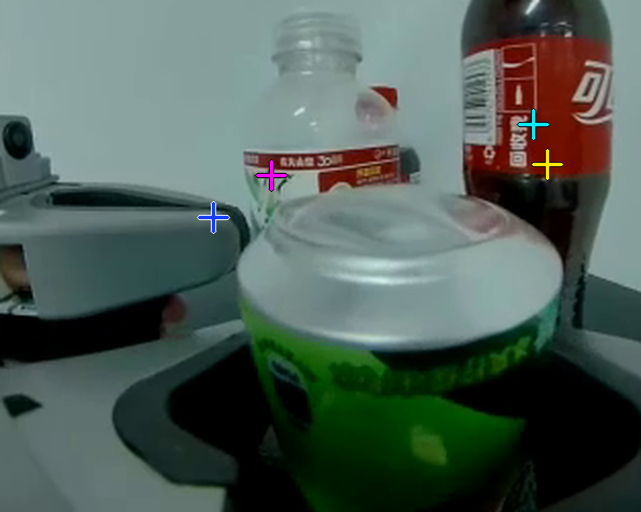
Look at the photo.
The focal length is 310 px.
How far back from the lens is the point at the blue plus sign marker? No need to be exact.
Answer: 11cm.
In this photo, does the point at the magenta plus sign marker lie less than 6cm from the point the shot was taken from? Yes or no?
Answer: No.
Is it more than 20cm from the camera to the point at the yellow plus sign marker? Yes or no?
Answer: No.
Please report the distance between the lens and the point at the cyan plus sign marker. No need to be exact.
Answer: 8cm.
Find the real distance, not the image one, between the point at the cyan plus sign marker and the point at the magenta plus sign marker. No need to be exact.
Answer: 10cm.
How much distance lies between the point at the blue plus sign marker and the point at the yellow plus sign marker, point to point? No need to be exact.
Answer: 12cm.
